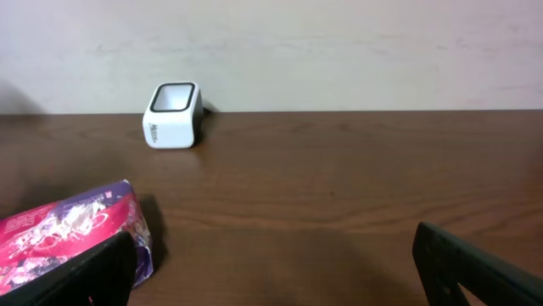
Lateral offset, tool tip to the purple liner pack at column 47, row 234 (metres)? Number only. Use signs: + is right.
-0.203
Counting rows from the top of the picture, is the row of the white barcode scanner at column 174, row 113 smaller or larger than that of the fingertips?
smaller
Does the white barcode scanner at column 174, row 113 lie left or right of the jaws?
left
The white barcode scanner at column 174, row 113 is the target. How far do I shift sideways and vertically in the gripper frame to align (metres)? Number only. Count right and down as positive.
-0.164, 0.064
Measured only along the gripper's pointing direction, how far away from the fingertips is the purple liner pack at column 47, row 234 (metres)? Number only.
0.123
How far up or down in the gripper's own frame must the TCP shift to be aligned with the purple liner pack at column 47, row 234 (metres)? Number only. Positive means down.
0.101
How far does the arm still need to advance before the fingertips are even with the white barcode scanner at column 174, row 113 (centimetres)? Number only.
38.1
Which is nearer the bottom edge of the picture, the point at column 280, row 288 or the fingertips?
the point at column 280, row 288
